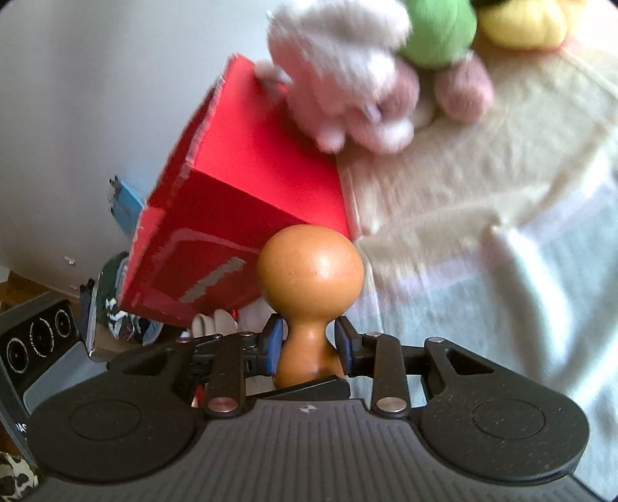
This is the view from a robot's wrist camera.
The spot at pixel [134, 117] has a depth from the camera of 660 mm.
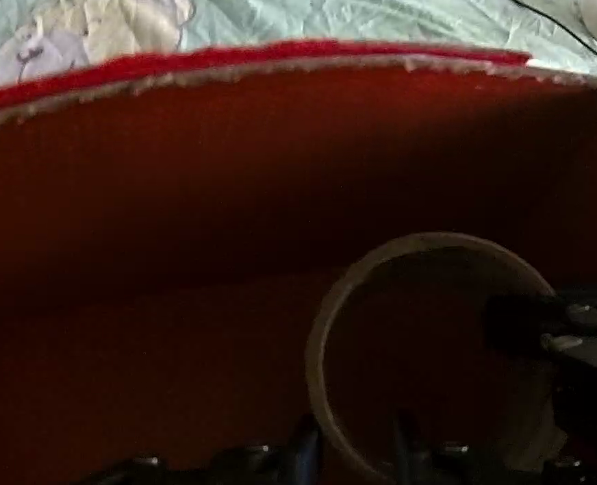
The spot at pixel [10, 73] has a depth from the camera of 296 mm.
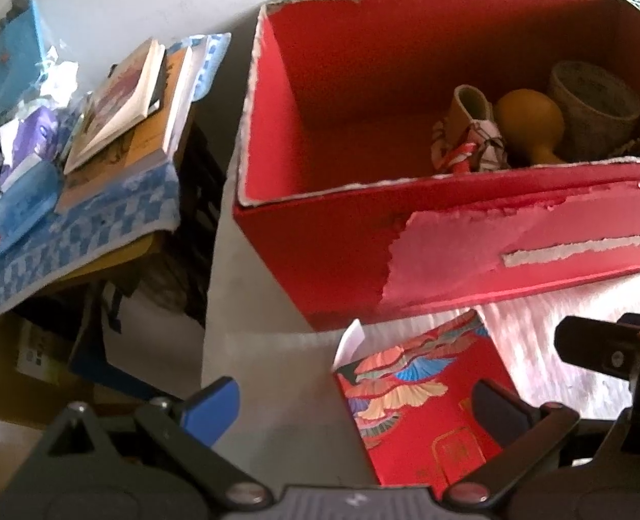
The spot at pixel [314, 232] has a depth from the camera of 138 mm.
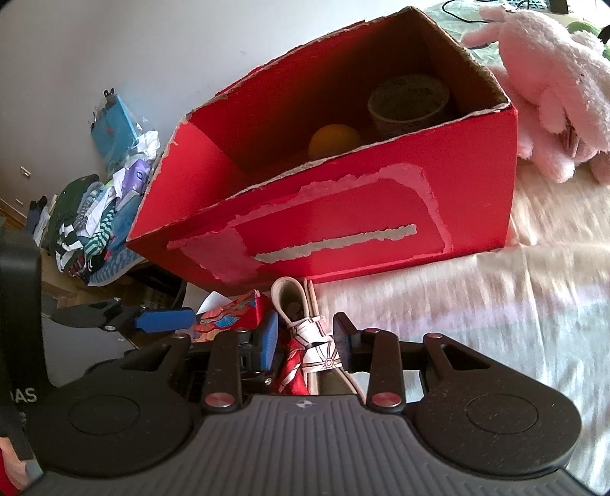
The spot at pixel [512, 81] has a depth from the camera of 142 mm.
